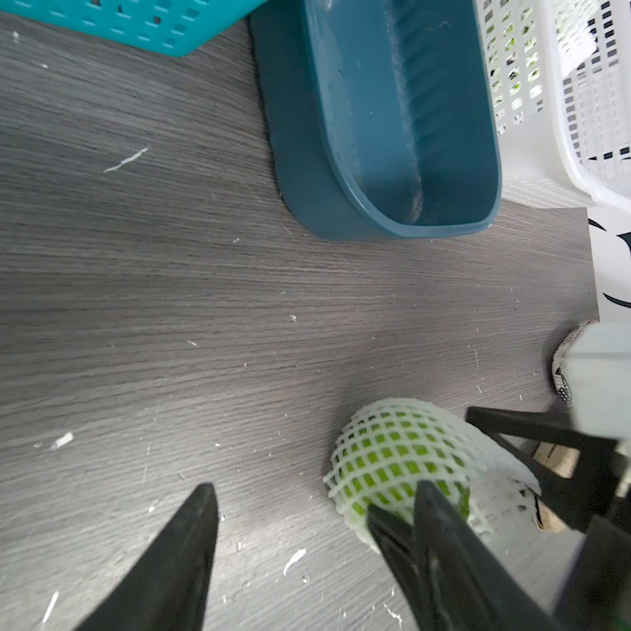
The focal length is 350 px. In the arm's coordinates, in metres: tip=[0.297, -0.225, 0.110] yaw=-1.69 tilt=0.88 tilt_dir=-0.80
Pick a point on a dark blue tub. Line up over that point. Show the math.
Dark blue tub: at (375, 82)
Where the gripper would land: (189, 445)
Error right in the image ≈ 0.126 m
Error up in the image ≈ 0.238 m
Image right, in the arm's axes = (cos(yaw), sin(yaw)) = (cos(-1.69), sin(-1.69)) = (-0.119, -0.993)
Image up, in the arm's axes = (-sin(yaw), cos(yaw)) = (0.993, -0.119)
Move = error right × image right + error up × image up = 0.126 × (-0.119, -0.993) + 0.238 × (0.993, -0.119) = (0.221, -0.153) m
New position = tip + move = (0.297, -0.225) + (0.221, -0.153) = (0.518, -0.378) m
Distance to move = √(0.221² + (-0.153)²) = 0.269 m
Lined up to begin with (within 0.02 m)? 0.269 ≥ 0.02, so no
